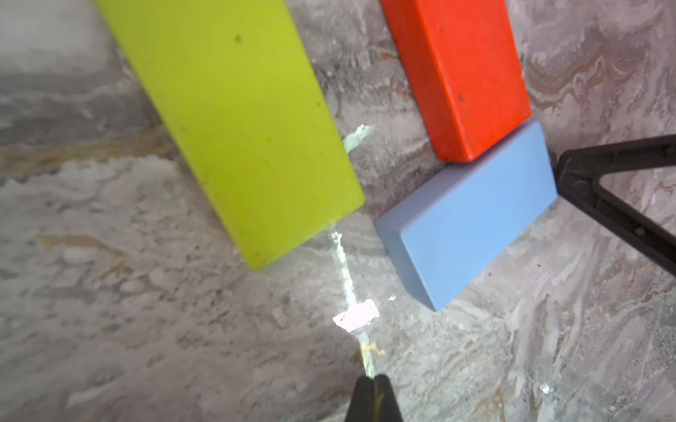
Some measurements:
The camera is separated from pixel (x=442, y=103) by 3.2 inches.
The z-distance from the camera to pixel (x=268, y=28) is 2.5 inches.
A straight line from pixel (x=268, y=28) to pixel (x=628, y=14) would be 6.5 inches long.
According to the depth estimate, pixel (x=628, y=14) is 4.9 inches from the camera.
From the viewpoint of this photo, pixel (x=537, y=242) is 4.8 inches away.
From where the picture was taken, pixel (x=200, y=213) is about 3.0 inches away.
